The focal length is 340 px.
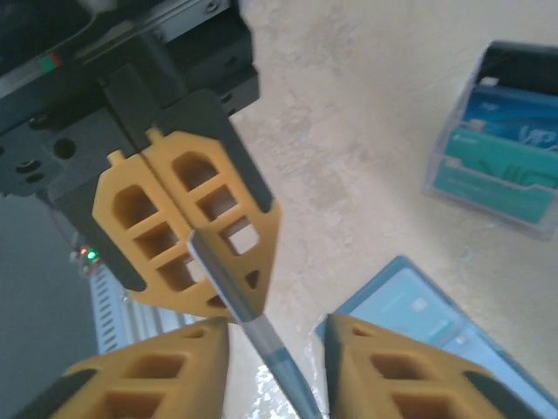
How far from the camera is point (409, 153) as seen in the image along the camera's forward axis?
354 mm

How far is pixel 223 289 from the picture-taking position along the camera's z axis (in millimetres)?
93

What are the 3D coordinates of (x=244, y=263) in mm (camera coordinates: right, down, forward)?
(-10, 17, 104)

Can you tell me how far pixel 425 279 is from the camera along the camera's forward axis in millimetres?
294

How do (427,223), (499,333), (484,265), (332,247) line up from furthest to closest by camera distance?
(332,247), (427,223), (484,265), (499,333)

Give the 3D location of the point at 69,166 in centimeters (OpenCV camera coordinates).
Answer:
(-5.6, -1.1, 9.2)

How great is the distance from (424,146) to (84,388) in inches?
14.06

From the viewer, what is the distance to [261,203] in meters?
0.102

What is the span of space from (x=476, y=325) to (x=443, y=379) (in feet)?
0.816

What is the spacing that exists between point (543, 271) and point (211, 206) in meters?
0.283

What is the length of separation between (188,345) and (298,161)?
0.347 metres

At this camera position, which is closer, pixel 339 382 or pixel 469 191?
pixel 339 382

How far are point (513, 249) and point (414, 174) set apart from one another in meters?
0.108

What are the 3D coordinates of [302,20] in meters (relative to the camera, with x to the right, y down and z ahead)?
(0.038, -0.285, 0.522)

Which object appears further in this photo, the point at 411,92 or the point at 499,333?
the point at 411,92

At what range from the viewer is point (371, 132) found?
38.4 centimetres

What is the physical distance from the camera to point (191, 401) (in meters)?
0.055

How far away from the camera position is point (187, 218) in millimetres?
98

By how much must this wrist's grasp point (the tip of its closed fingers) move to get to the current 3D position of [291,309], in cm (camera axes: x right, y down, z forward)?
(1.4, 6.5, 24.0)

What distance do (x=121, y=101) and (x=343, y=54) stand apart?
0.424m

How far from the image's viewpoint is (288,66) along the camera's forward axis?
488mm

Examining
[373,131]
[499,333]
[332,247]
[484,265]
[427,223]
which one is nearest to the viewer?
[499,333]

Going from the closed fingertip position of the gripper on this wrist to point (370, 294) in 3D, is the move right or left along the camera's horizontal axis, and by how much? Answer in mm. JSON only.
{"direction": "right", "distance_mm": 83}

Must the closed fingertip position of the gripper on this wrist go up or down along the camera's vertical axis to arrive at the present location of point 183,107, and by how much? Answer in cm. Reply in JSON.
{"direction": "up", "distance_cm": 6.1}

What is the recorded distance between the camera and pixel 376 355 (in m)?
0.071

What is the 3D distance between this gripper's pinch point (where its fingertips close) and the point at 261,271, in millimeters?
19

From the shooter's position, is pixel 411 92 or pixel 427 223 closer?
pixel 427 223
